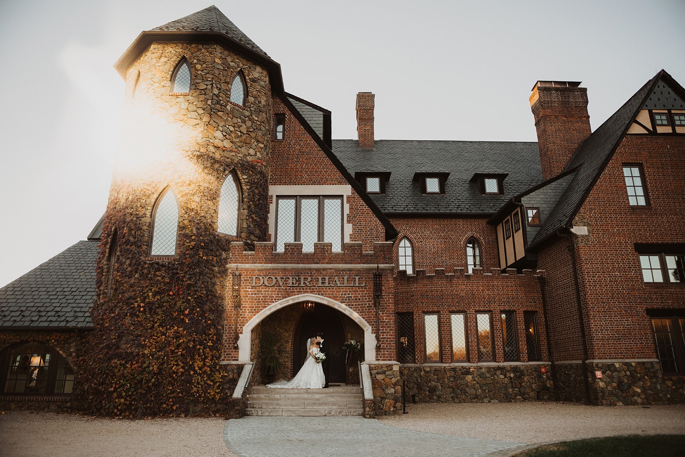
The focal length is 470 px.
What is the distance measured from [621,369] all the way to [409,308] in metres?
6.93

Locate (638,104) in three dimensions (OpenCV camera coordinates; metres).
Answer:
(11.04, -4.64, 17.73)

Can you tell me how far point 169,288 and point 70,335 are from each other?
161 inches

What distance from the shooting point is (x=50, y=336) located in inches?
571

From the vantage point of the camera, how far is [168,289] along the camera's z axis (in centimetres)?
1313

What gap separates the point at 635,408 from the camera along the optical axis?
1358 cm

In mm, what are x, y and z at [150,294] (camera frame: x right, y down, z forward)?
(-5287, 1815, 13070)

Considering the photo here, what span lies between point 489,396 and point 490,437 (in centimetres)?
764

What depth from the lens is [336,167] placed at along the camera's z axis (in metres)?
16.5

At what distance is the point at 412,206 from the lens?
21469mm

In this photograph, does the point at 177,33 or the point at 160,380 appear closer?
the point at 160,380

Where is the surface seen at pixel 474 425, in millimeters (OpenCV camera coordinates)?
(3036, 4551, 10945)

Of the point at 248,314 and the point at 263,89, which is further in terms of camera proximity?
the point at 263,89

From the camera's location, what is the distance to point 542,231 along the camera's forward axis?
59.0 ft

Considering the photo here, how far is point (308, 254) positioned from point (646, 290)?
36.6 feet

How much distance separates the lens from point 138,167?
46.7 feet

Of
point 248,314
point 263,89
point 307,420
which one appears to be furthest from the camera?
point 263,89

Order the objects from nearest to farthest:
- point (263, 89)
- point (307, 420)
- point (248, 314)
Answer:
point (307, 420), point (248, 314), point (263, 89)

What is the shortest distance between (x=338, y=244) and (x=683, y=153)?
1295 cm

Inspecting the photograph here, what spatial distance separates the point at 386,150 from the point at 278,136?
10.4 metres

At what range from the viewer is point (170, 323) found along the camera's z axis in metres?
12.8

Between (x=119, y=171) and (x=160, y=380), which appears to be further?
(x=119, y=171)

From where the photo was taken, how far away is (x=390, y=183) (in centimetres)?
2306
